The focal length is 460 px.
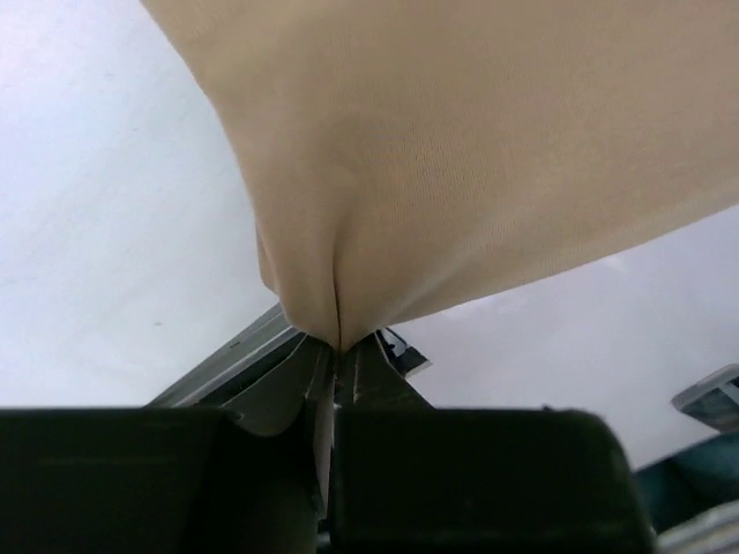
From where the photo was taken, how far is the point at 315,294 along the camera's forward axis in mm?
133

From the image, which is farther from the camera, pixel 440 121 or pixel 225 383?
pixel 225 383

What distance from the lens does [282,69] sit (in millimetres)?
165

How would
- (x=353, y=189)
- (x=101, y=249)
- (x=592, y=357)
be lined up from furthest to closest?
(x=592, y=357)
(x=101, y=249)
(x=353, y=189)

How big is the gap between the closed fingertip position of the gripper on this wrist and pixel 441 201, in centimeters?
5.4

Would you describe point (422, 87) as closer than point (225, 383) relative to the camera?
Yes

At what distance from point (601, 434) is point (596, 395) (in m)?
0.507

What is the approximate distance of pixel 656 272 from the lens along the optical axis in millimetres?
351

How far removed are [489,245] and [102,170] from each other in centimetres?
19.3

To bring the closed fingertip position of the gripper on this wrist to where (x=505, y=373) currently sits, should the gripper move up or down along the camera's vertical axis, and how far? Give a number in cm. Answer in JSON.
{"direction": "down", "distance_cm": 6.6}

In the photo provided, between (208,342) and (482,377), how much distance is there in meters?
0.237

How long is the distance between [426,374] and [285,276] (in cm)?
27.6

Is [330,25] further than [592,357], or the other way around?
[592,357]

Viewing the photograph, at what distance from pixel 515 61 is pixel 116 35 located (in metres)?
0.163

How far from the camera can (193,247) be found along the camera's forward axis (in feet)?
0.874

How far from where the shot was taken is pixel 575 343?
397mm

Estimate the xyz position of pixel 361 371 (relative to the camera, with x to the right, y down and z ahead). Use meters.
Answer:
(0.000, 0.020, 0.099)

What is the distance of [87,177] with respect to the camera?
227mm

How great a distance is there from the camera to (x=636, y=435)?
0.569 m

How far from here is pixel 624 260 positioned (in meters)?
0.334

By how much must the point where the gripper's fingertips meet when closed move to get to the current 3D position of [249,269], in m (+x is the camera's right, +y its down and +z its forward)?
(-0.064, -0.024, 0.135)

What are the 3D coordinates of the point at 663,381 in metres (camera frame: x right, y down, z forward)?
(0.326, 0.108, 0.482)

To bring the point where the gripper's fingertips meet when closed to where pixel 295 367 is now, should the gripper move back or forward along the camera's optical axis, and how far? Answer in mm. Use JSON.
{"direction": "back", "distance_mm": 48}

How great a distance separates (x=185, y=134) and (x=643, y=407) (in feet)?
1.808

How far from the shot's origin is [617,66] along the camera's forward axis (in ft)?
0.514

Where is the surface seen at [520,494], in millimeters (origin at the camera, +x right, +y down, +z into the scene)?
(11, 14, 31)

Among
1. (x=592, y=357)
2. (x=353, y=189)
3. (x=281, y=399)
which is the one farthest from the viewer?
(x=592, y=357)
